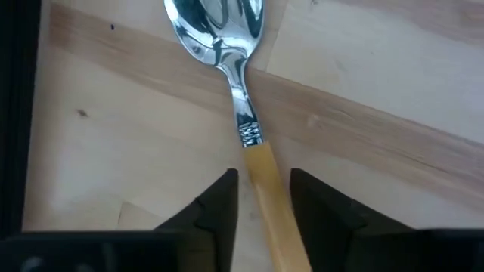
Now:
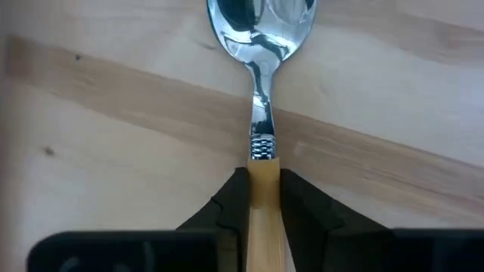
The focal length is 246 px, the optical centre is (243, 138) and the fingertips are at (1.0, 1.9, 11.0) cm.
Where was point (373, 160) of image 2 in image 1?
[384, 136]
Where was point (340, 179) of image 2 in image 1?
[353, 153]
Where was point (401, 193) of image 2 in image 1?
[414, 169]
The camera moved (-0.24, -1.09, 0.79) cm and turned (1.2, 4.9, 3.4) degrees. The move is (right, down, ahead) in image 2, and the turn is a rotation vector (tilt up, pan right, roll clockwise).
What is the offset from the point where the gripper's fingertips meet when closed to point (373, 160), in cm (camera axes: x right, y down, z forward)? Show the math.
Match in image 1: (384, 136)
Lens distortion: small
Without the rotation = (384, 136) rotated by (-1.2, -4.9, -3.4) degrees = (357, 134)
Shift in y = 134 - 160 = -26 px
Pixels from centre = 134 - 138 = -4 px
Depth = (focal length * move down - pixels from centre * move ahead) / shift = (246 * (-1.09) - (-4) * 0.79) / (-26) = (-268.14 - (-3.16)) / (-26) = -264.98 / (-26) = 10.2 cm
Right of the camera = (x - centre x) * depth / focal length = (373 - 243) * 10.2 / 246 = 5.4 cm
Down from the camera = (y - centre y) * depth / focal length = (160 - 138) * 10.2 / 246 = 0.9 cm
From the fingertips = (right, down, depth) - fingertips = (5.4, 0.9, 10.2) - (1.0, 1.9, 11.0) = (4.4, -1.0, -0.8) cm
Is that point where the fingertips would close? maybe
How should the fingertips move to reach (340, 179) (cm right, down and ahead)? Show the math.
Match in image 1: (353, 153)
Lens distortion: small
Without the rotation = (353, 153) rotated by (-1.2, -4.9, -3.4) degrees = (330, 152)
Shift in y = 152 - 179 = -27 px
Pixels from centre = 152 - 138 = 14 px
Depth = (focal length * move down - pixels from centre * move ahead) / shift = (246 * (-1.09) - 14 * 0.79) / (-27) = (-268.14 - 11.06) / (-27) = -279.2 / (-27) = 10.3 cm
Right of the camera = (x - centre x) * depth / focal length = (340 - 243) * 10.3 / 246 = 4.1 cm
Down from the camera = (y - centre y) * depth / focal length = (179 - 138) * 10.3 / 246 = 1.7 cm
From the fingertips = (right, down, depth) - fingertips = (4.1, 1.7, 10.3) - (1.0, 1.9, 11.0) = (3.1, -0.2, -0.7) cm
Is that point where the fingertips would close? maybe
